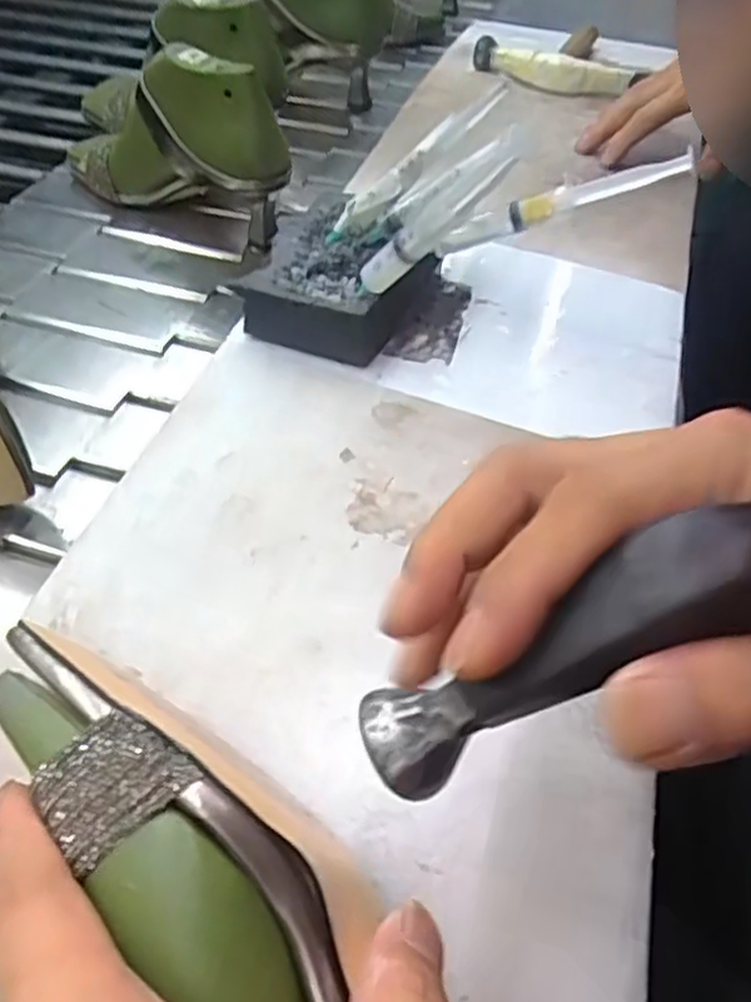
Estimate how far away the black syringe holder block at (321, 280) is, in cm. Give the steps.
Edge pixels: (343, 197), (247, 333)
Physical size ≈ 9.8 cm
Apparent size = sqrt((343 - 247)^2 + (333 - 197)^2) = 166 px
Focal length ≈ 770 px
Depth = focal length * physical size / apparent size = 770 * 9.8 / 166 = 45.5 cm
